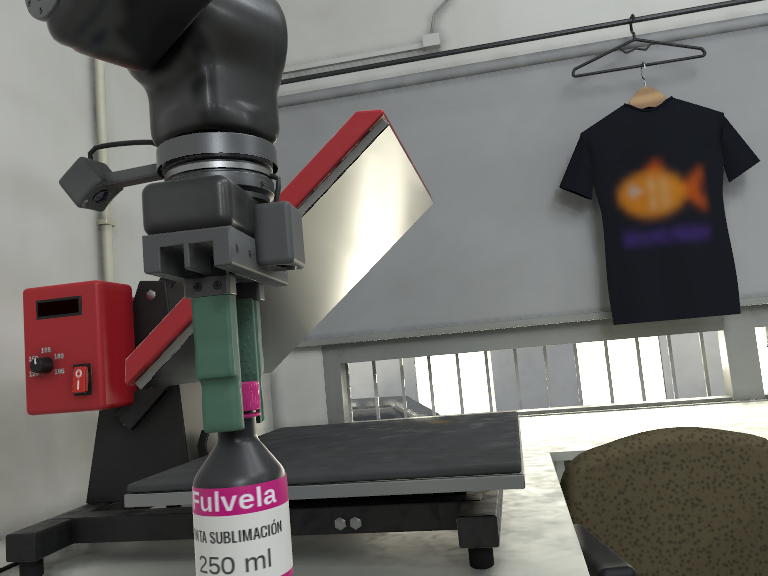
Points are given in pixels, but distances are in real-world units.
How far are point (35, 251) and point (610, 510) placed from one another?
46.70 inches

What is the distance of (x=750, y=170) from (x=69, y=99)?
191.9 centimetres

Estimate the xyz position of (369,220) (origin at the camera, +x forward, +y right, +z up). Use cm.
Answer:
(97.0, -2.2, 10.2)

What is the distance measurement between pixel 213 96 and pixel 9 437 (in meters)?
0.99

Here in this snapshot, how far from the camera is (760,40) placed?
6.655ft

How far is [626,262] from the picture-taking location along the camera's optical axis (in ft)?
6.39

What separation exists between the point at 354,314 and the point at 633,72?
1.22 m

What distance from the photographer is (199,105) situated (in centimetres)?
34.9

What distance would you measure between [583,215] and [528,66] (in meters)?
0.54

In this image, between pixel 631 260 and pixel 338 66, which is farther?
pixel 338 66

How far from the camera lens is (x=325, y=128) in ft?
7.52

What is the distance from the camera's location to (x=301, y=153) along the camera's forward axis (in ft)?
7.55

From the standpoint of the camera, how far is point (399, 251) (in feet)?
7.23

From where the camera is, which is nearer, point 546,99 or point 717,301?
point 717,301

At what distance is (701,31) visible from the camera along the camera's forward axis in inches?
80.61

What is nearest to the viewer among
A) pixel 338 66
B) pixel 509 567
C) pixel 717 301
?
pixel 509 567

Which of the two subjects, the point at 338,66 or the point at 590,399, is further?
the point at 590,399

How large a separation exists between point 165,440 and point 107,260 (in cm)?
58.1

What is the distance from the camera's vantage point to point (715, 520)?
121.0 cm

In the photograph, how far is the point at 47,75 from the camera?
1.29m

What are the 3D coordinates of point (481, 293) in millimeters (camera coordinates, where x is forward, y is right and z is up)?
(2136, 324, -18)

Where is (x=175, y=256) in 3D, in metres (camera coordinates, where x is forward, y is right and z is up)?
(0.343, -0.111, 0.017)

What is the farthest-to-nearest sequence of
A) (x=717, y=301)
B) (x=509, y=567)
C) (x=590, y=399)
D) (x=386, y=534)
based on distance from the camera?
(x=590, y=399), (x=717, y=301), (x=386, y=534), (x=509, y=567)
